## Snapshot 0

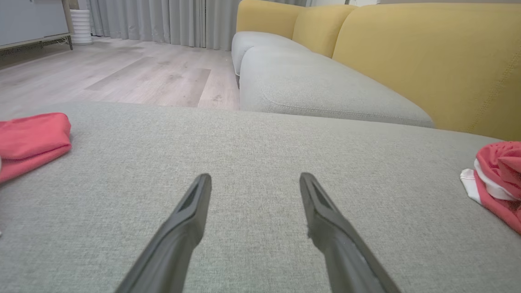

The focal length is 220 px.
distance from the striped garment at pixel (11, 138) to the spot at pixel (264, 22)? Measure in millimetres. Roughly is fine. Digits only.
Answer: 2813
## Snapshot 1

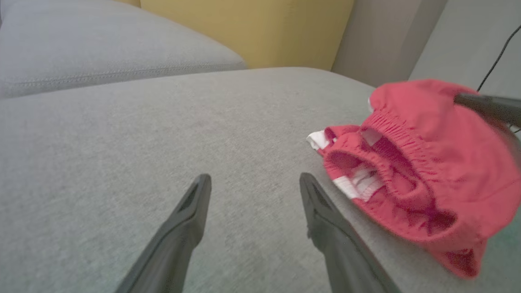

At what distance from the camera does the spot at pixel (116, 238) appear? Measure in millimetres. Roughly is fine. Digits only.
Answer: 110
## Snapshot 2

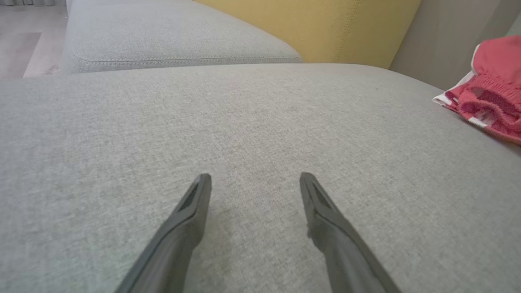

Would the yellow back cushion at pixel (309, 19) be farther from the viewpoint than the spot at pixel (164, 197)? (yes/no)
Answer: Yes
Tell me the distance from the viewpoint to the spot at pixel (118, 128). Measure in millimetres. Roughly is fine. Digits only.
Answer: 143
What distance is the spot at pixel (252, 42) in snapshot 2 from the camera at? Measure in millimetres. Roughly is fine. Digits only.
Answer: 566
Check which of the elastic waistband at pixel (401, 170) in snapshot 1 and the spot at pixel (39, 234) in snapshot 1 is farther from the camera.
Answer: elastic waistband at pixel (401, 170) in snapshot 1
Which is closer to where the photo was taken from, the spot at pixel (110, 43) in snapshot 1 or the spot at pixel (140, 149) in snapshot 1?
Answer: spot at pixel (140, 149) in snapshot 1
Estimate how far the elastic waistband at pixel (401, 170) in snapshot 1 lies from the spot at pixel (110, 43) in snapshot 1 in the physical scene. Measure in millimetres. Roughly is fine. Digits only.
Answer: 584
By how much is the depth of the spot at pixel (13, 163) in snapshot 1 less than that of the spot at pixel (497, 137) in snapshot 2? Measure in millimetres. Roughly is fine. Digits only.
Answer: 117
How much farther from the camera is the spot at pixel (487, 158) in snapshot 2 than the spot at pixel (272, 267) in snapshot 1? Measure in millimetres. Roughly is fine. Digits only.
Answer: 92
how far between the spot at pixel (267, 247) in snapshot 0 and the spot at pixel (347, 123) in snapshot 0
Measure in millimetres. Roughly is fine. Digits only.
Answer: 319
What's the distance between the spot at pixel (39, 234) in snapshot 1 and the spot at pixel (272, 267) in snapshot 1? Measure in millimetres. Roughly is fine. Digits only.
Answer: 121
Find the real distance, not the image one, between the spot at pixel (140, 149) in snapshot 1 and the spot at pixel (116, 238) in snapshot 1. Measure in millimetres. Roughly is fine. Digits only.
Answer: 76
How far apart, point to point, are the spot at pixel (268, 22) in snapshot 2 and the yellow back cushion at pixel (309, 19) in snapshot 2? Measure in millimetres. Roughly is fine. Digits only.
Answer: 194
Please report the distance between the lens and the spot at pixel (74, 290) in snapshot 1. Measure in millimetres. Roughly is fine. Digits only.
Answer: 88
